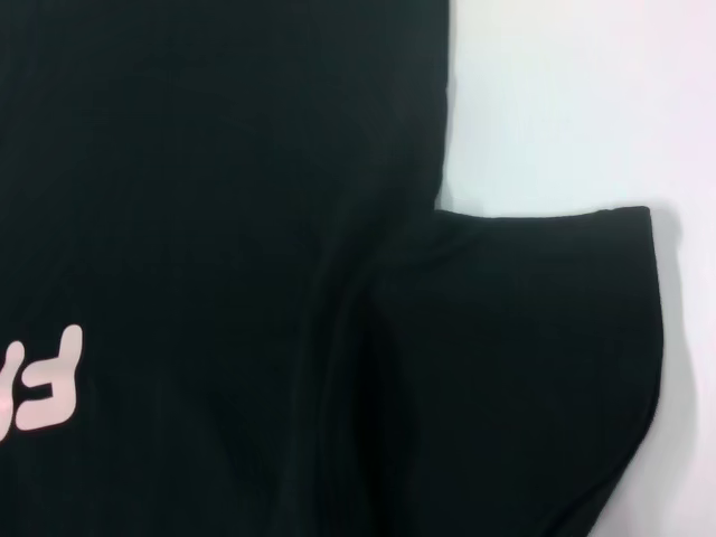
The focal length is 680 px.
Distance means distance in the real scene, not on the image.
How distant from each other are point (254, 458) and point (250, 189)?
0.397ft

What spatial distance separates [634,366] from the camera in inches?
8.43

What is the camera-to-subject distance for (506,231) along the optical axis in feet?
0.825

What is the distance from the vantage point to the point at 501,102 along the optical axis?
10.83 inches

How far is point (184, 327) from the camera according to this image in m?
0.294

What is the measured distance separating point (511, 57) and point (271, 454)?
0.609 ft

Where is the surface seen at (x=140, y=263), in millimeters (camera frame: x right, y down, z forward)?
(-105, -4, 319)

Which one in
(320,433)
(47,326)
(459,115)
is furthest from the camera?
(47,326)

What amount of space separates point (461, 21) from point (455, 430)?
0.588ft

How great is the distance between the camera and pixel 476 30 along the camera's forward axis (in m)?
0.296

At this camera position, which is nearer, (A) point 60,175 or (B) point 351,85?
(B) point 351,85

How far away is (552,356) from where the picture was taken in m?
0.226

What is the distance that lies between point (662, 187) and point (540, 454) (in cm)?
10.0

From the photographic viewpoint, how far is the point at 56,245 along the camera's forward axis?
0.348 meters

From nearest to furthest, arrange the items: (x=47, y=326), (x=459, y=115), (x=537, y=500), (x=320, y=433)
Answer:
(x=537, y=500) → (x=320, y=433) → (x=459, y=115) → (x=47, y=326)

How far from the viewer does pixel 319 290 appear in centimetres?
27.2

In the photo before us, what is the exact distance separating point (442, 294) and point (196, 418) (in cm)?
11.1

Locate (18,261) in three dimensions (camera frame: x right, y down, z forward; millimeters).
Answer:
(-180, -5, 355)

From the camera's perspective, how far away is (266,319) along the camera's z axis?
277 millimetres

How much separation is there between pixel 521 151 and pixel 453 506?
0.133m

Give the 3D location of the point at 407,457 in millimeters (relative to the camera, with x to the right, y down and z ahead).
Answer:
(15, 63, 231)

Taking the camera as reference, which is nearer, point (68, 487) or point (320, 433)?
point (320, 433)
